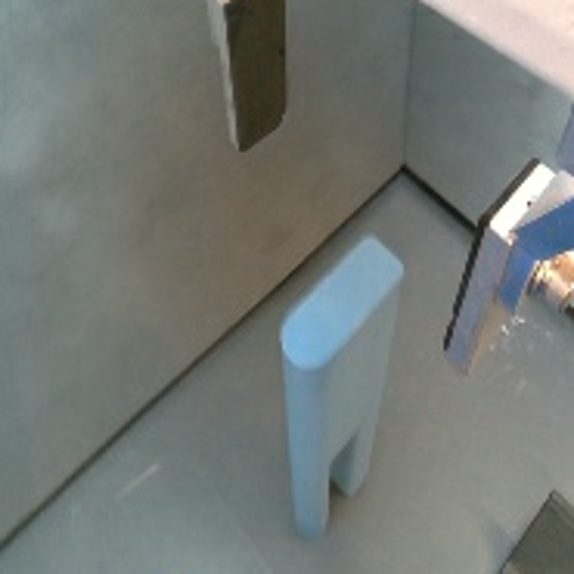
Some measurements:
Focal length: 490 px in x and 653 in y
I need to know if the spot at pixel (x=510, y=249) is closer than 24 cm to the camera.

yes

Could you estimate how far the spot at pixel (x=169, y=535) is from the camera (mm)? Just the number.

289

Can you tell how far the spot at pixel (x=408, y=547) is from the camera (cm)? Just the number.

27.8

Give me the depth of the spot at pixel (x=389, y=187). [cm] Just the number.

41.9

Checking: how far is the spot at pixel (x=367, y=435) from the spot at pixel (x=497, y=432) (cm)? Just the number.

11.3

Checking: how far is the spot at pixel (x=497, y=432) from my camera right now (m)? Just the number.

0.309

